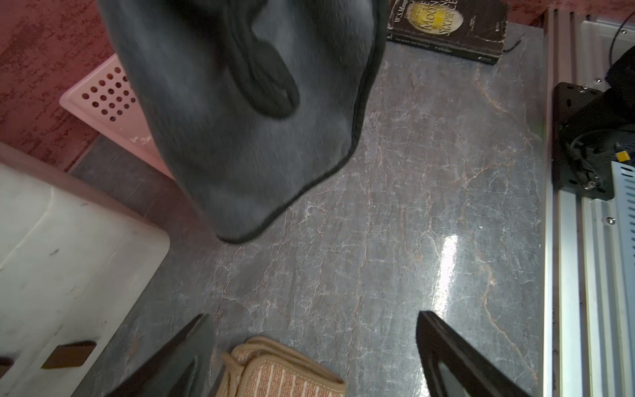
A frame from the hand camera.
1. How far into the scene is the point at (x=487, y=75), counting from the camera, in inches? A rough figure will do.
16 in
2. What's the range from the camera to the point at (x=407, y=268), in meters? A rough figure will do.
0.30 m
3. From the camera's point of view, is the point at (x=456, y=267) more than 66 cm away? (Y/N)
N
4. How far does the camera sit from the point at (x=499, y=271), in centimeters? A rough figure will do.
29 cm
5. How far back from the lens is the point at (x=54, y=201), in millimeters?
180 mm
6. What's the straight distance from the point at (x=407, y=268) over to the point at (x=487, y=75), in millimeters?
380 mm
